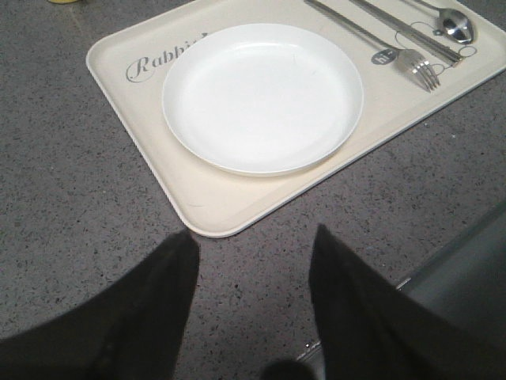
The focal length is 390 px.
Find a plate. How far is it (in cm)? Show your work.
Position in the image: (262, 99)
Endpoints: (162, 99), (363, 99)
Apparent size = 363 - 162 = 201 px
Physical size ≈ 18.2 cm
Depth = focal length × physical size / apparent size = 390 × 18.2 / 201 = 35.3 cm
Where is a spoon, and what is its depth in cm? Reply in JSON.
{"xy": [455, 24], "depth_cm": 41.4}
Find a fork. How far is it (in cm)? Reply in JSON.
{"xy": [409, 61], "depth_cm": 38.5}
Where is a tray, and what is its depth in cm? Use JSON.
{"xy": [215, 201], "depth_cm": 31.5}
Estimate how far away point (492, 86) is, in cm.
36.8
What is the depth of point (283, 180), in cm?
32.3
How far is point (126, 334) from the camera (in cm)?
7.3
